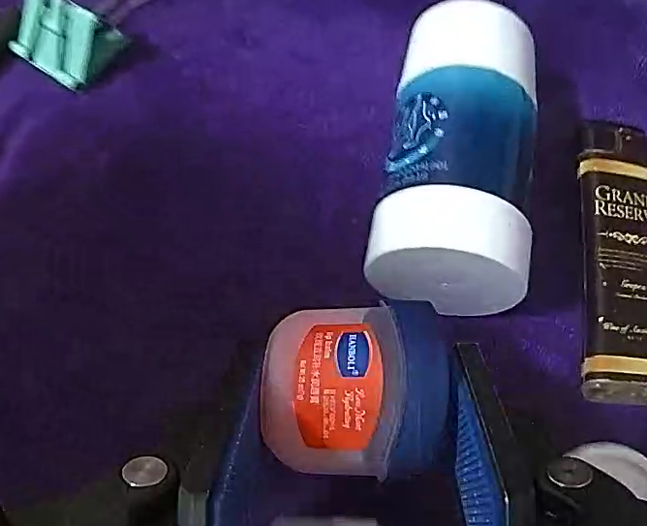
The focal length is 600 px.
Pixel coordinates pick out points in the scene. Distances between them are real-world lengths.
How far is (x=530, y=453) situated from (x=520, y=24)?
0.110 meters

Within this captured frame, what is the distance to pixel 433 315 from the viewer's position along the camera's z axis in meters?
0.116

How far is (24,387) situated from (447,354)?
0.347 ft

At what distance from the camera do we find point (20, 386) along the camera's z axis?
139 millimetres

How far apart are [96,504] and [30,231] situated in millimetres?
109

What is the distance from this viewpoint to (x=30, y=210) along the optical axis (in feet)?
0.526

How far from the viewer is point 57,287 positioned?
15.0cm

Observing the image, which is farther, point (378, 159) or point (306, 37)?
point (306, 37)

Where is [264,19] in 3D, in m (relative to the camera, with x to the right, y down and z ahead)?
(-0.020, -0.080, 0.186)

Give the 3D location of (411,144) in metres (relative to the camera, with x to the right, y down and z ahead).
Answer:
(0.019, -0.026, 0.127)

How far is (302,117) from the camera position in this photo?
16.9 cm

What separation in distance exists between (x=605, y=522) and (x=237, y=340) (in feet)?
0.314

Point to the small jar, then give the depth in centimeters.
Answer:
(334, 391), 10.7 centimeters

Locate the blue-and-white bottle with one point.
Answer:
[455, 170]

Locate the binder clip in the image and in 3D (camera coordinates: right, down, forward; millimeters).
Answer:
(69, 33), at (-84, -73, 172)

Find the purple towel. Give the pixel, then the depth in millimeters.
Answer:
(169, 228), 156 millimeters

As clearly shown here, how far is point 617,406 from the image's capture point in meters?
0.128

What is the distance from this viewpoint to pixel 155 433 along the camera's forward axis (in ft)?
0.437

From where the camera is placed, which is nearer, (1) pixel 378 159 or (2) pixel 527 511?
(2) pixel 527 511

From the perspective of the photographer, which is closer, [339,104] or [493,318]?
[493,318]

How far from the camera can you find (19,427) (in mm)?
134
